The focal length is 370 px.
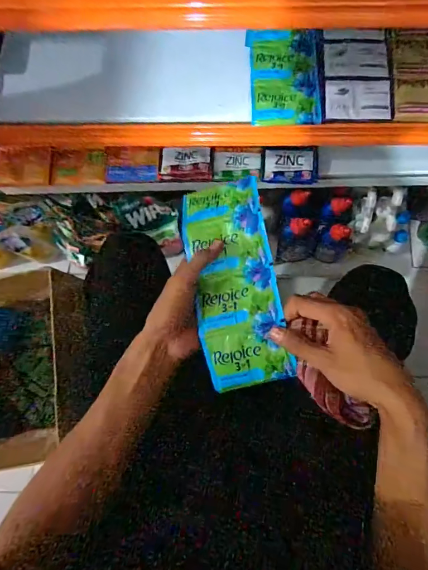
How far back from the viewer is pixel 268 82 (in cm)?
49.2

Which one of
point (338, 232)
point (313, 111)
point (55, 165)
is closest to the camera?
point (313, 111)

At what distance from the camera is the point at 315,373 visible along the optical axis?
35.9cm

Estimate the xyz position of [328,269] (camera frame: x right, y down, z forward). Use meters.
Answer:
(0.276, -0.037, 0.842)

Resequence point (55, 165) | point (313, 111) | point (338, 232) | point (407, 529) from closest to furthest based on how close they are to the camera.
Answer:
point (407, 529) < point (313, 111) < point (55, 165) < point (338, 232)

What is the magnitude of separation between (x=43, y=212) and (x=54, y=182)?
0.25 m

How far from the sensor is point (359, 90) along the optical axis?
0.47 metres

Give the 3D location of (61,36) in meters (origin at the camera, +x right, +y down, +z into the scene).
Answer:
(-0.232, -0.385, 0.577)

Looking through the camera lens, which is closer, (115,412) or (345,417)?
(345,417)

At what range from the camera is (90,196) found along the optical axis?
83.2 cm

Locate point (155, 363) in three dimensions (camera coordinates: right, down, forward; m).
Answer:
(-0.058, 0.082, 0.391)

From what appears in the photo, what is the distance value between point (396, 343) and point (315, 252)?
0.32 m

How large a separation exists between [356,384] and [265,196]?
533mm

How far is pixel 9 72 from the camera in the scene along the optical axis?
22.29 inches

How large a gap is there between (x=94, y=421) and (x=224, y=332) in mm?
156

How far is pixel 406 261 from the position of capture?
0.91 metres

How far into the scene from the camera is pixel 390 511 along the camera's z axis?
13.46 inches

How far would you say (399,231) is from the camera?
0.84 meters

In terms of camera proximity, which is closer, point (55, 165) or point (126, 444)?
point (126, 444)

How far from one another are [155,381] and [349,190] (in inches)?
22.88

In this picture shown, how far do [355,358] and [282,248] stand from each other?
53.5cm

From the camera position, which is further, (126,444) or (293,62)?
(293,62)

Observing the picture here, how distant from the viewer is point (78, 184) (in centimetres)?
71.6
